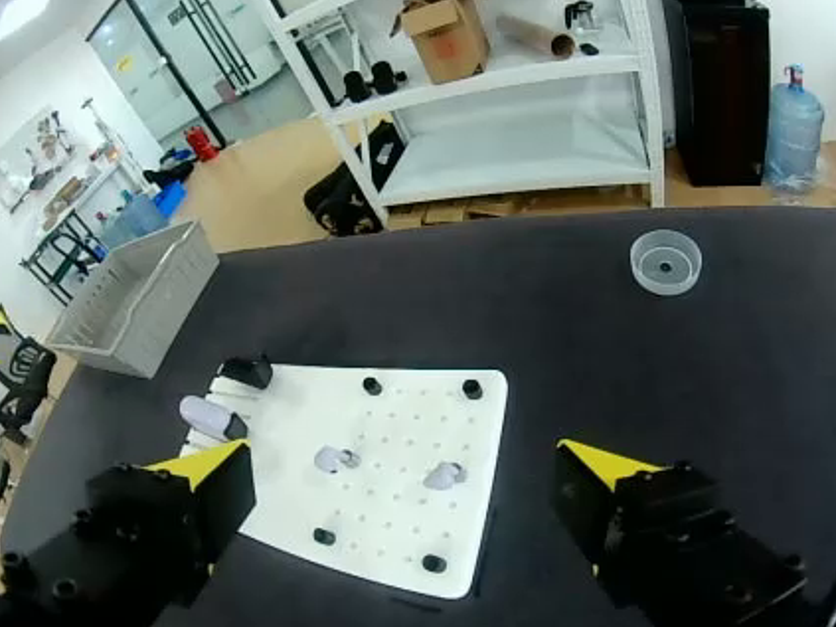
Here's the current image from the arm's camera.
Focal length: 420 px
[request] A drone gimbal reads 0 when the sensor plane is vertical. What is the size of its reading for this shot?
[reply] 44 degrees.
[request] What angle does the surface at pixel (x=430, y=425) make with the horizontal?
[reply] 0 degrees.
